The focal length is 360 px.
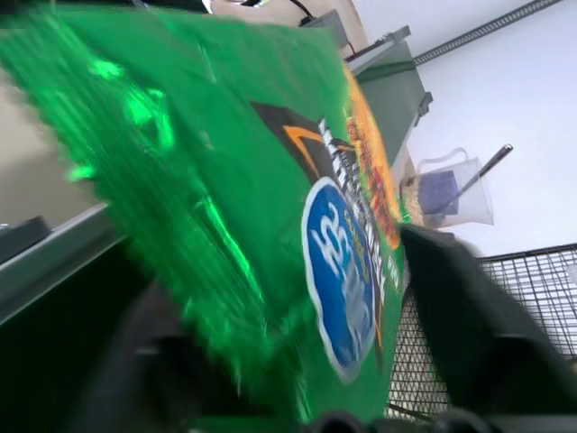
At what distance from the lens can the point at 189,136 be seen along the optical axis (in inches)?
2.46

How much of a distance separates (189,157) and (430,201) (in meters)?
0.526

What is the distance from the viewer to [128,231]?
0.209 feet

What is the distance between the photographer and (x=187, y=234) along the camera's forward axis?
0.209 feet

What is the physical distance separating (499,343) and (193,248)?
0.057m

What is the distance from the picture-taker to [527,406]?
62 millimetres

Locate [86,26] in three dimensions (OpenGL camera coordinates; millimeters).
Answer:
(-32, 30, -56)

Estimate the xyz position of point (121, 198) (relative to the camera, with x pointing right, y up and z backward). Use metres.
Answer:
(-0.030, 0.004, -0.063)

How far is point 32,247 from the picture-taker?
0.094 m

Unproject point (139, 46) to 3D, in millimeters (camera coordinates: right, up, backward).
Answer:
(-26, 30, -61)

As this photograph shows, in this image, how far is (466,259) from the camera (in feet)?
0.254

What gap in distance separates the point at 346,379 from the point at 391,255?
50 mm

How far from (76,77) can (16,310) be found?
0.214 ft

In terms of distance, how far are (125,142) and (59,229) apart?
0.187 feet

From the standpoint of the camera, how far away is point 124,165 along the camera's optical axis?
2.41 inches

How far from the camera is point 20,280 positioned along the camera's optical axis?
8.8 cm

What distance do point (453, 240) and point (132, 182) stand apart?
72 mm

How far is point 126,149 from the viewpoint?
0.061 meters
